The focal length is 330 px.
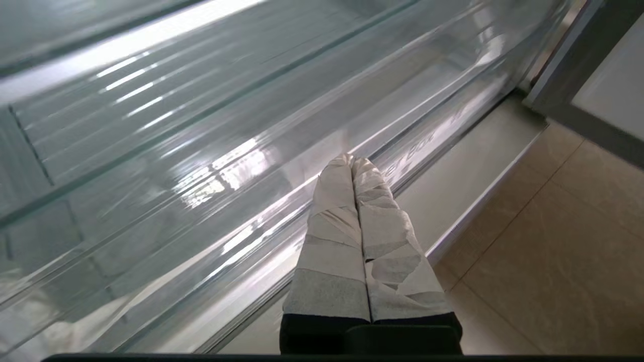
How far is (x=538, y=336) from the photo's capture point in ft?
3.29

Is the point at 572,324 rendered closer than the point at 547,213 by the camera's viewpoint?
Yes

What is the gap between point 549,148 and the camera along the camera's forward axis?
56.38 inches

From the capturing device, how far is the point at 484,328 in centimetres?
101.6

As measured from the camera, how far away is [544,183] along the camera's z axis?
133.2cm

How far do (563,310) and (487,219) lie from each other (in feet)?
1.19

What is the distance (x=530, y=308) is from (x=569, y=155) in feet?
2.45

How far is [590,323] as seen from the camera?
3.350 ft

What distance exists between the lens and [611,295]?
1.07 meters

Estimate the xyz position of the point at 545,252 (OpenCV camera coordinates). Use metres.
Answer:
(0.797, 0.245, 1.162)

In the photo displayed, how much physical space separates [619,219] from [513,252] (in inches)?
17.97

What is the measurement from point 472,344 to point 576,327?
1.106ft

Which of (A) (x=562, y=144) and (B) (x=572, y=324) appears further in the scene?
(A) (x=562, y=144)

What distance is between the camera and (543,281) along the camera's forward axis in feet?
3.61

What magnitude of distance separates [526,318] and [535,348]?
0.294ft

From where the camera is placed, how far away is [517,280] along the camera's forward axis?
110.5 cm

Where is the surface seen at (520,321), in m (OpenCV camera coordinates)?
(0.629, 0.434, 1.029)

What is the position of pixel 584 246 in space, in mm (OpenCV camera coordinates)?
(945, 228, 1173)

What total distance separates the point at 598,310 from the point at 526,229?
0.32 metres

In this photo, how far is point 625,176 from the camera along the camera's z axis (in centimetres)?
134.4
